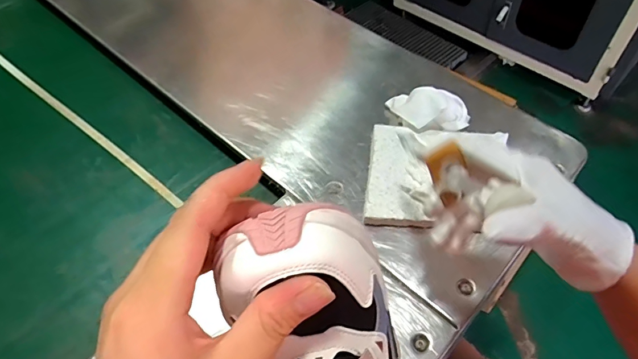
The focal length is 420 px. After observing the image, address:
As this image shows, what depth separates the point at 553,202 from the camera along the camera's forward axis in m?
0.24

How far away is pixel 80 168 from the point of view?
1.920ft

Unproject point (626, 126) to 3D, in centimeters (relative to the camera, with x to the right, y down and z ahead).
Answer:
(131.0, -22.9, 164.6)

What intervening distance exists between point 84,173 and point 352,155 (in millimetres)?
350

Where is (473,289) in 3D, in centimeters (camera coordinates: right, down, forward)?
(15.3, 10.9, 39.6)

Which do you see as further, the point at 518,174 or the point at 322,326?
the point at 518,174

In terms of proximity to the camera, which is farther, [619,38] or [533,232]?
[619,38]

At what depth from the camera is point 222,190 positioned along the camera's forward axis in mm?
195

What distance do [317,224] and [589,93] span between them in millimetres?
1736

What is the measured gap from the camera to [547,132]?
19.90 inches

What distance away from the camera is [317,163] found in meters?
0.51

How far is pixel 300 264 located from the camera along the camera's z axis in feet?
0.60

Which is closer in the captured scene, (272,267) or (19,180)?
(272,267)

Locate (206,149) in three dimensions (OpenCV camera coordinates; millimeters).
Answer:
(-148, -40, 584)

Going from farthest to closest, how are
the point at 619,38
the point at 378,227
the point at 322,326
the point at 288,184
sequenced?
1. the point at 619,38
2. the point at 288,184
3. the point at 378,227
4. the point at 322,326

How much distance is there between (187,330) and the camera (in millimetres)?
173

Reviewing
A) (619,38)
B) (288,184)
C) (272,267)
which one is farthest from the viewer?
(619,38)

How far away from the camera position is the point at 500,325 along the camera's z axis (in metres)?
1.12

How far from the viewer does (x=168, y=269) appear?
176 mm

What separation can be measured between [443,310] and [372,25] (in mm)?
1774

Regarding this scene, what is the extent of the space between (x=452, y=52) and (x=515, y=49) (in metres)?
0.29

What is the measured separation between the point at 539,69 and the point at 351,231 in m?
1.69

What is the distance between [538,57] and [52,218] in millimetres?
1630
